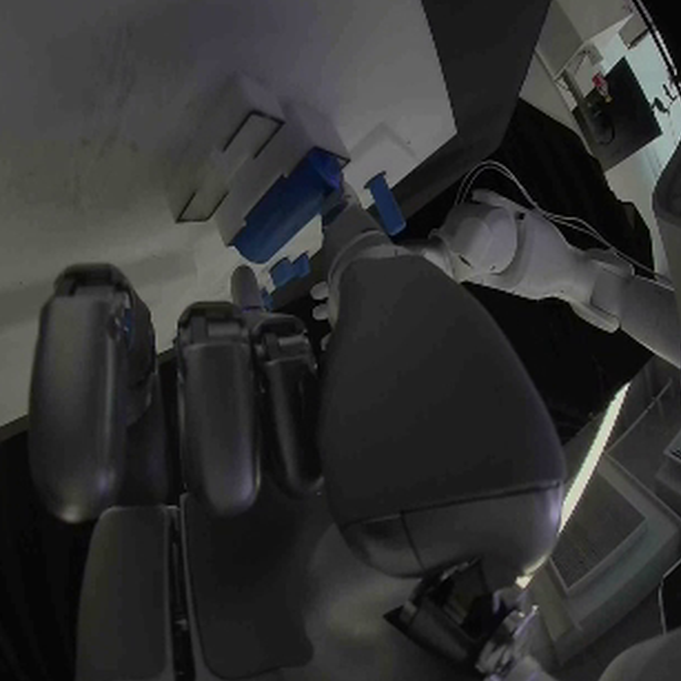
- Relative to the camera, is point column 440, row 118 nearer than point column 278, row 96? (yes/no)
= no
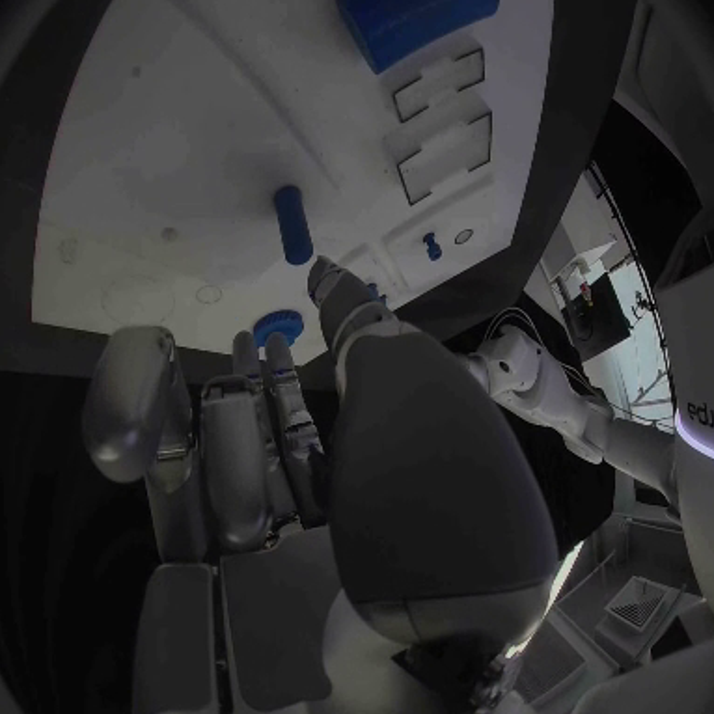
- Relative to the camera, is point column 472, row 155 nearer than point column 265, row 150? (yes/no)
= no
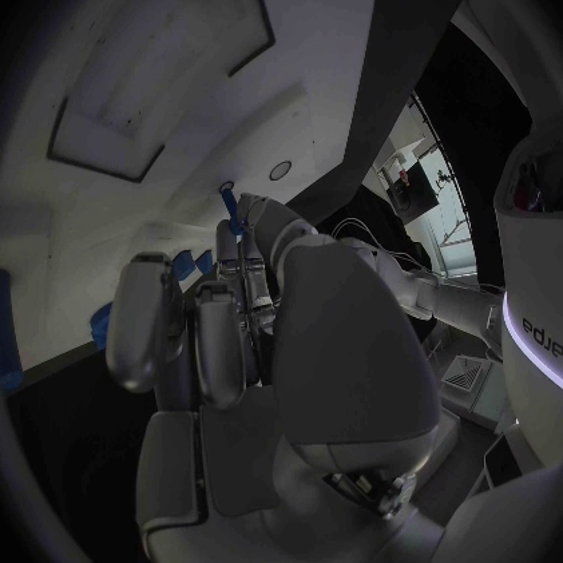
- Relative to the camera, is point column 266, row 95 nearer than point column 268, row 185? (yes/no)
= yes
